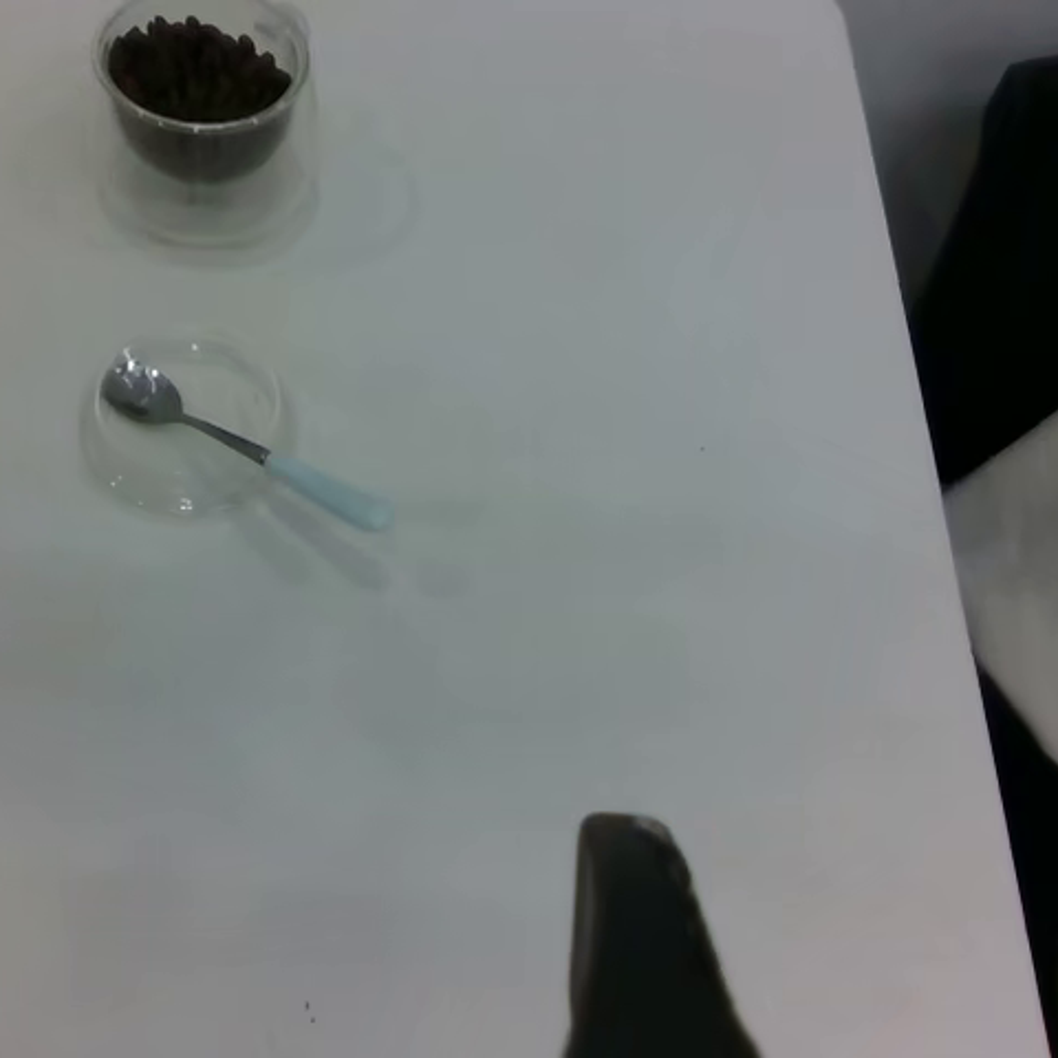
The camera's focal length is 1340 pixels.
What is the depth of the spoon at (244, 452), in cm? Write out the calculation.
True size ≈ 13.0 cm
Opposite edges: (107, 373), (380, 530)
Apparent size = √((380 - 107)² + (530 - 373)²) = 315 px
Distance from the camera = focal length · true size / apparent size = 1340 · 13.0 / 315 = 55.3 cm
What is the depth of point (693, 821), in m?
0.479
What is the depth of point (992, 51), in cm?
86.6
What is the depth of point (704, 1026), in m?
0.089
